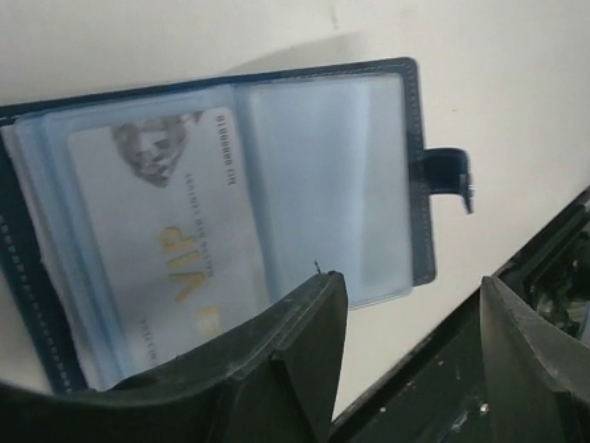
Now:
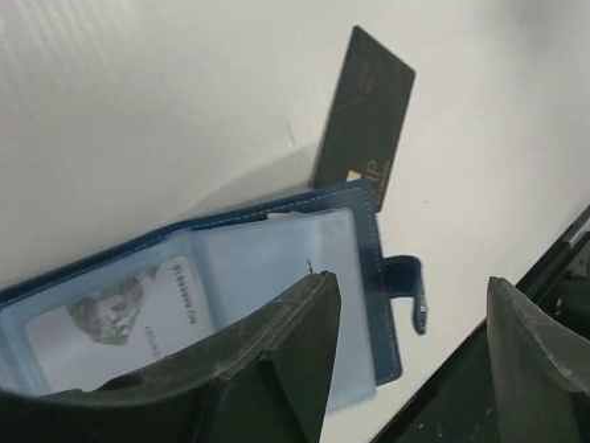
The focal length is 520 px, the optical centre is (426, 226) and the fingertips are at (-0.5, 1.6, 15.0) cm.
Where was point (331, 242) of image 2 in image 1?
[379, 110]
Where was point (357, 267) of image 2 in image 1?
[403, 145]
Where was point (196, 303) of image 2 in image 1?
[236, 162]
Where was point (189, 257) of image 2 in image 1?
[233, 110]
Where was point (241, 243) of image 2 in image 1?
[286, 101]
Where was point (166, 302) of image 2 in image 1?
[207, 153]
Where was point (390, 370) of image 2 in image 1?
[425, 272]
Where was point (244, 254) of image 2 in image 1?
[288, 114]
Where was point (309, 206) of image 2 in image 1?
[357, 72]
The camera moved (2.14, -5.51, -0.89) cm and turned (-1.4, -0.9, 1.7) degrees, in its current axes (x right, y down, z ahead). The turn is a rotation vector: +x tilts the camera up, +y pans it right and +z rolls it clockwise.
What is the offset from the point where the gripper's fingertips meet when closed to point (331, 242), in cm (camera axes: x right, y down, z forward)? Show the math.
Same point in image 1: (379, 110)
Lens distortion: small
With the camera's turn undone = (379, 110) rotated by (1.4, 0.9, -1.7) degrees = (383, 98)
Shift in y = 98 - 242 = -144 px
Pixels from centre = 98 - 226 = -128 px
Depth = (focal length × move down - pixels from centre × move ahead) / shift = (520 × (-5.51) - (-128) × (-0.89)) / (-144) = (-2865.2 - 113.92) / (-144) = -2979.12 / (-144) = 20.7 cm
Right of the camera = (x - centre x) × depth / focal length = (331 - 426) × 20.7 / 520 = -3.8 cm
Down from the camera = (y - centre y) × depth / focal length = (242 - 226) × 20.7 / 520 = 0.6 cm
Offset = (right, down, depth) - fingertips = (-3.8, 0.6, 20.7) - (-0.5, 1.6, 15.0) = (-3.3, -1.0, 5.7) cm
Would closing now pinch that exact spot? no
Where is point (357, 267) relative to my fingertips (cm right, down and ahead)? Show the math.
Same point in image 1: (403, 145)
Lens distortion: small
With the camera's turn undone = (403, 145) rotated by (1.4, 0.9, -1.7) degrees = (409, 133)
Shift in y = 133 - 267 = -134 px
Pixels from centre = 133 - 226 = -93 px
Depth = (focal length × move down - pixels from centre × move ahead) / shift = (520 × (-5.51) - (-93) × (-0.89)) / (-134) = (-2865.2 - 82.77) / (-134) = -2947.97 / (-134) = 22.0 cm
Right of the camera = (x - centre x) × depth / focal length = (357 - 426) × 22.0 / 520 = -2.9 cm
Down from the camera = (y - centre y) × depth / focal length = (267 - 226) × 22.0 / 520 = 1.7 cm
Offset = (right, down, depth) - fingertips = (-2.9, 1.7, 22.0) - (-0.5, 1.6, 15.0) = (-2.4, 0.1, 7.0) cm
Would closing now pinch that exact spot? no
